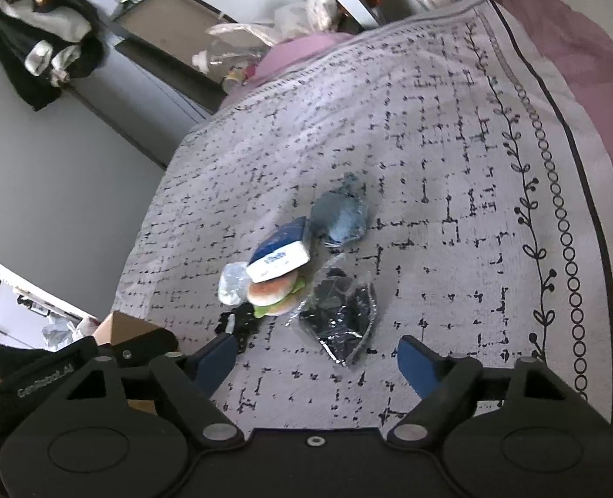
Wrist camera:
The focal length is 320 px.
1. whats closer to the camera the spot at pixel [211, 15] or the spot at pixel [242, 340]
The spot at pixel [242, 340]
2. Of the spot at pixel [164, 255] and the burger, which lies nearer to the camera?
The burger
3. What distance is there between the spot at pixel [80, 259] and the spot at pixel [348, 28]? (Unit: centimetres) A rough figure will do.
141 centimetres
